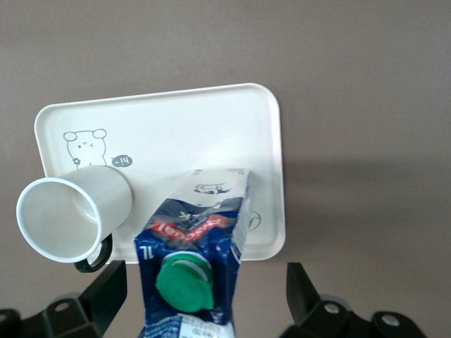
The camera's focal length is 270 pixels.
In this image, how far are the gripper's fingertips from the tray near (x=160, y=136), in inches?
approximately 8.5 inches
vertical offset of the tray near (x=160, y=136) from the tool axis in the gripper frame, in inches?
up: 3.2 inches
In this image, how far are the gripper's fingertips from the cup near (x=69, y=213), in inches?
approximately 10.4 inches
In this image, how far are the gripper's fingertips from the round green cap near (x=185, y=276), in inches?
approximately 0.8 inches
